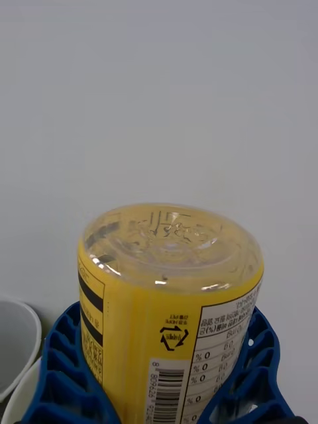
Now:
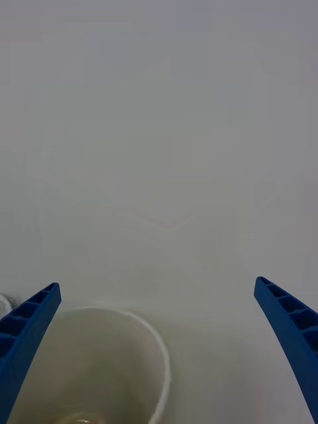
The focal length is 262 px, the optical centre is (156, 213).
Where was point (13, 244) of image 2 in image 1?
[38, 259]
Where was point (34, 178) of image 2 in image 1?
[60, 201]
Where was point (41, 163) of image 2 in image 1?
[68, 187]
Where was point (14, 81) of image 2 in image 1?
[42, 101]
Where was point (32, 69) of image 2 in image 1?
[61, 90]
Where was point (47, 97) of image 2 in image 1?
[76, 121]
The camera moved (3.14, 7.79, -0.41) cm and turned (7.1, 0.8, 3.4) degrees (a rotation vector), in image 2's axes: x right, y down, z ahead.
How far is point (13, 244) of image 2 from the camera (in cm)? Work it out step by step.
In image 1: (38, 259)
Lens distortion: small
Without the rotation = (38, 259) rotated by (-7.1, -0.8, -3.4) degrees = (34, 301)
Disparity in y = 301 - 244 = 57 px
Pixels from centre = 301 - 213 = 88 px
Depth = (focal length * move down - pixels from centre * move ahead) / disparity = (262 * 7.79 - 88 * (-0.41)) / 57 = (2040.98 - (-36.08)) / 57 = 2077.06 / 57 = 36.4 cm
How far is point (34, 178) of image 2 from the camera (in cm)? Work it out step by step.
In image 1: (60, 201)
Lens distortion: small
Without the rotation = (60, 201) rotated by (-7.1, -0.8, -3.4) degrees = (56, 239)
Disparity in y = 239 - 178 = 61 px
Pixels from centre = 239 - 213 = 26 px
Depth = (focal length * move down - pixels from centre * move ahead) / disparity = (262 * 7.79 - 26 * (-0.41)) / 61 = (2040.98 - (-10.66)) / 61 = 2051.64 / 61 = 33.6 cm
